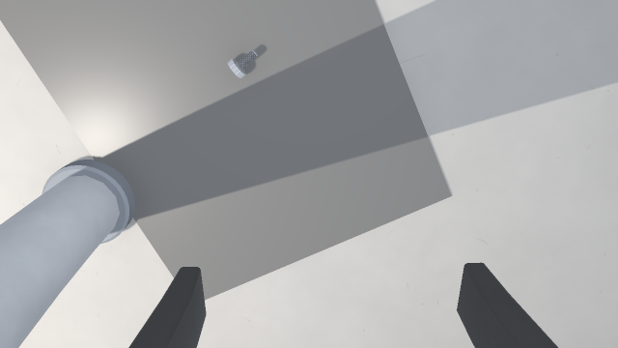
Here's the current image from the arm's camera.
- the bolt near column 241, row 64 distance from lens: 41.8 centimeters
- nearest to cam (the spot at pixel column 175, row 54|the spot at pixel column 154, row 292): The spot at pixel column 175, row 54
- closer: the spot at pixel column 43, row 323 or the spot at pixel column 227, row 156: The spot at pixel column 227, row 156
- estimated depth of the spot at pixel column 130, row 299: 52.3 centimeters
